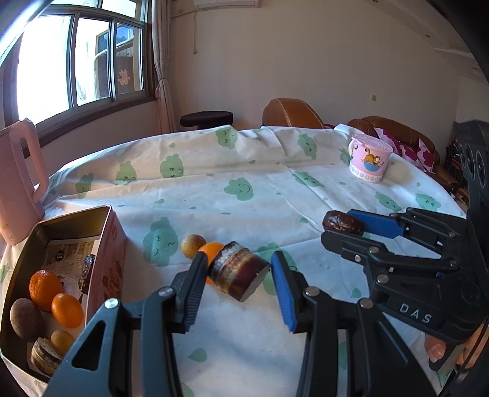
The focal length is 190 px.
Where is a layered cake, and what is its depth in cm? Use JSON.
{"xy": [238, 270], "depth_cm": 10.5}
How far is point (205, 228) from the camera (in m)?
0.216
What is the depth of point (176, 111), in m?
2.127
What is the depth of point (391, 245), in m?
0.187
